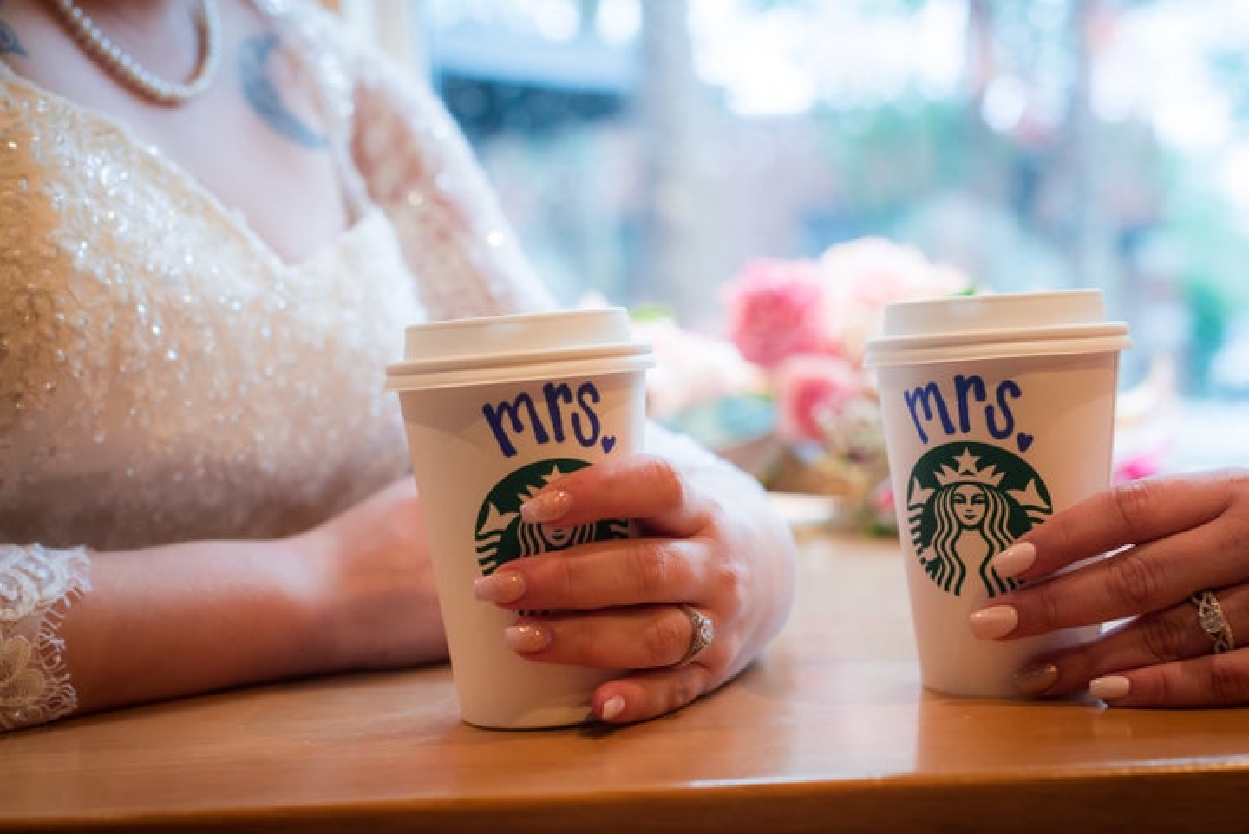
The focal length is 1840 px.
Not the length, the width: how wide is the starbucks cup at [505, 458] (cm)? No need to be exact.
8 centimetres
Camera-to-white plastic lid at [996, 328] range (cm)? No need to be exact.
63 centimetres
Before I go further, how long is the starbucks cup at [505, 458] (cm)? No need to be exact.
14 centimetres
